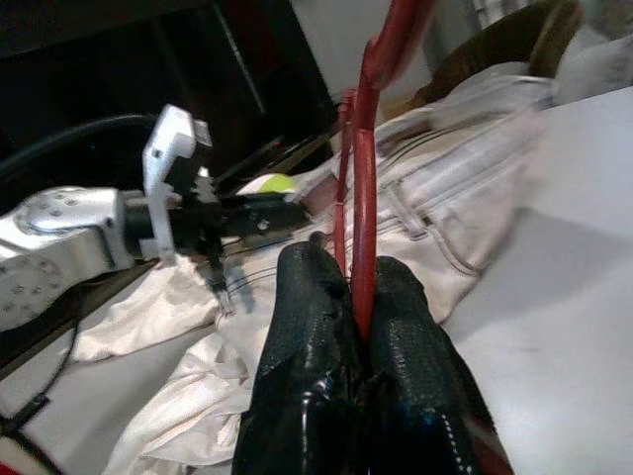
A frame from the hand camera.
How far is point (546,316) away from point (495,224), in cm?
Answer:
7.7 cm
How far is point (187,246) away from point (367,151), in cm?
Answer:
24.3 cm
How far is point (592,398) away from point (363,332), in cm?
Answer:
20.1 cm
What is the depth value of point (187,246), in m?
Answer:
0.292 m
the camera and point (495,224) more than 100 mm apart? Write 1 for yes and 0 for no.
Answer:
1
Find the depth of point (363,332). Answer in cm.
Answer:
6.8 cm
